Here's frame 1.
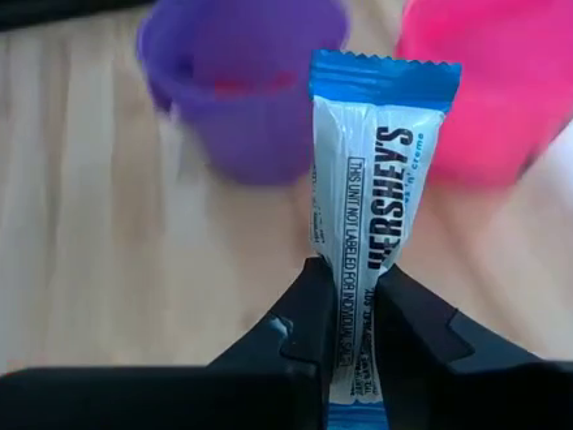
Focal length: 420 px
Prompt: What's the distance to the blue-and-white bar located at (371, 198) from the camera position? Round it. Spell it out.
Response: Nine centimetres.

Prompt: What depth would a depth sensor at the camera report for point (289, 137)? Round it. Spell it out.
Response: Thirty centimetres.

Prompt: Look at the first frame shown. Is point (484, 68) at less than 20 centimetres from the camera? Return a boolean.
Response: False

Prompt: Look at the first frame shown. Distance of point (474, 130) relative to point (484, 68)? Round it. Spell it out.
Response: Thirteen centimetres.

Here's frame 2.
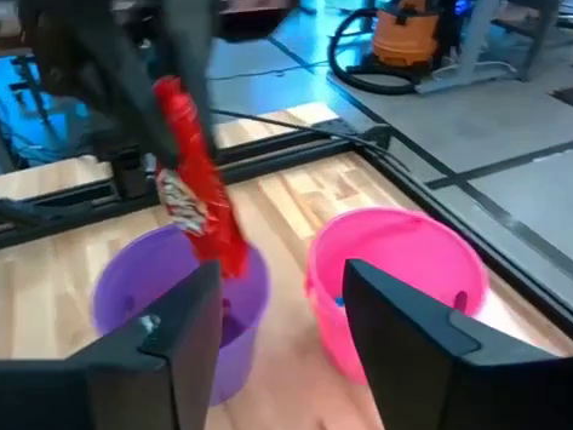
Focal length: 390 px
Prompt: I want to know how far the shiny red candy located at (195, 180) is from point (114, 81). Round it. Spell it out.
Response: Four centimetres.

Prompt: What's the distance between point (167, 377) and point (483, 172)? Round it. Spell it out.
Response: Two hundred thirty-three centimetres.

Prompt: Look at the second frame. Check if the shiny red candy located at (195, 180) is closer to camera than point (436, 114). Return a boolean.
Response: True

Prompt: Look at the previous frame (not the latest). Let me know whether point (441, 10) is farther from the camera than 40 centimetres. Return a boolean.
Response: False

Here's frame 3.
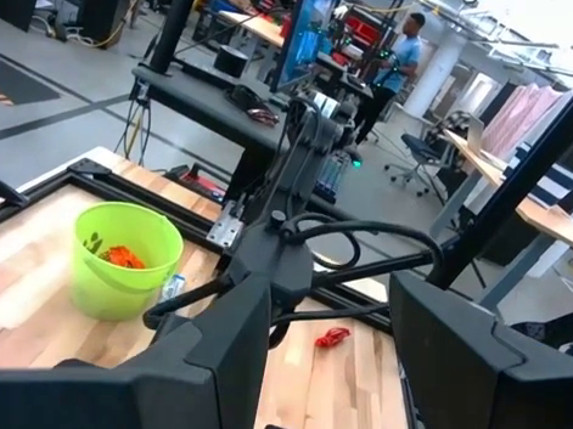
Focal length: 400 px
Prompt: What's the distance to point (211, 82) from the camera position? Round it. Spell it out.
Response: One hundred twenty-two centimetres.

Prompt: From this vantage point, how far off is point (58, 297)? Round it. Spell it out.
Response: Fifty-five centimetres.

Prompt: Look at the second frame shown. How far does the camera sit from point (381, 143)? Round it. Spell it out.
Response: Sixty-eight centimetres.

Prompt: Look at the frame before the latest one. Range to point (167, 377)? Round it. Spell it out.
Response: Five centimetres.

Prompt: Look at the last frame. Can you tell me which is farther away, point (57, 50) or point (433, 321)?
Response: Point (57, 50).

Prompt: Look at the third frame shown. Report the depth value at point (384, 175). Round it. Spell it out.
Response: Five hundred seven centimetres.

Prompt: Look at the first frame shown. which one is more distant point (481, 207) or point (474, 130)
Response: Point (481, 207).

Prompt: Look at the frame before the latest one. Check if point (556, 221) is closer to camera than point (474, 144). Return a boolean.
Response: True

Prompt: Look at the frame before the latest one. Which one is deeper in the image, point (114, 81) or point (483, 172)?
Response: Point (483, 172).

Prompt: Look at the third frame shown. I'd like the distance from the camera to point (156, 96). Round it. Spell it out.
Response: One hundred seven centimetres.

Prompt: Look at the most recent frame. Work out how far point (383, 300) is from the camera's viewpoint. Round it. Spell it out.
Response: Ninety-one centimetres.

